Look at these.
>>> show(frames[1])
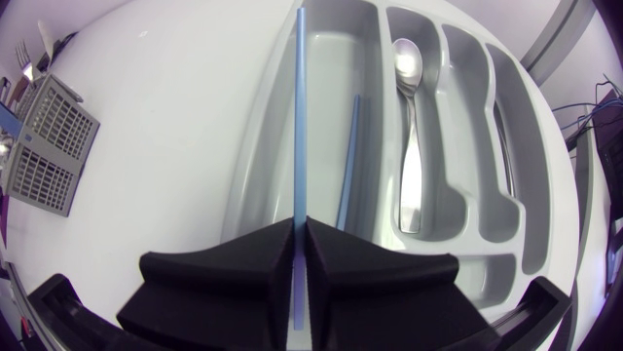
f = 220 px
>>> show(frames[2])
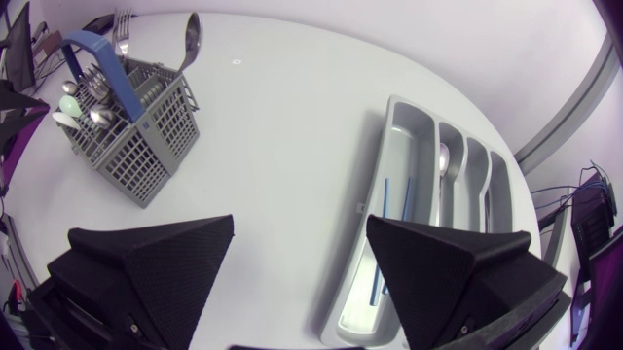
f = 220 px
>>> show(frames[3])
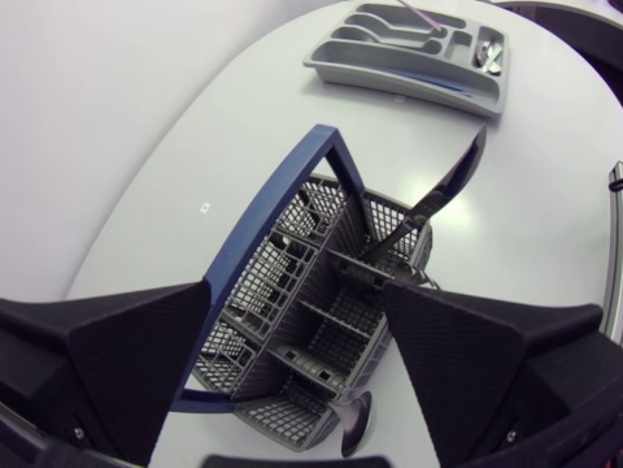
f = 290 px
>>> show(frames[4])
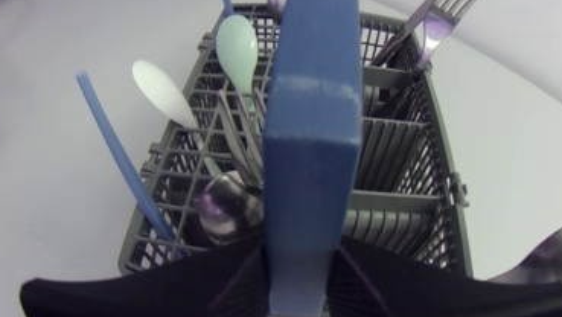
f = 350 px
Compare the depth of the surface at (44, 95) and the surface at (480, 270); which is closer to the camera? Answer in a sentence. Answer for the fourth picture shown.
The surface at (480, 270) is in front.
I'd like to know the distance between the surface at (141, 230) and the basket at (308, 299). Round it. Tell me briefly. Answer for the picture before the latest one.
40 cm or so.
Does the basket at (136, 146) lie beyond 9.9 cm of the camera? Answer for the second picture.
yes
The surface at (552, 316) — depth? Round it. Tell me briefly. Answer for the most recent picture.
About 4 cm.
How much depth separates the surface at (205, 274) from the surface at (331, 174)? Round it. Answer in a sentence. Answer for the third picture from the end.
That's about 23 cm.
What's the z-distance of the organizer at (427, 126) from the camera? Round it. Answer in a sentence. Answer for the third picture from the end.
I'd estimate 32 cm.
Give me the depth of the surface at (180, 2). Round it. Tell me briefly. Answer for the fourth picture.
50 cm or so.
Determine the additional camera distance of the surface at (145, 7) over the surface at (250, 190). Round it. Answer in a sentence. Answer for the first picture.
The surface at (145, 7) is farther by 21 cm.
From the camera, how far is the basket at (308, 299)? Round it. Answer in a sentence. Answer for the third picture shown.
Its depth is about 26 cm.
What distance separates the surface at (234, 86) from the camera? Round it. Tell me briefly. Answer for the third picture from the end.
Approximately 38 cm.
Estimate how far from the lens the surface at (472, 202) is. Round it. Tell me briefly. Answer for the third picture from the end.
Approximately 29 cm.
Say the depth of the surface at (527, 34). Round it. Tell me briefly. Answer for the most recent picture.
Depth: 39 cm.
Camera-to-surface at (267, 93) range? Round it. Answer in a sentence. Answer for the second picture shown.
It's roughly 37 cm from the lens.
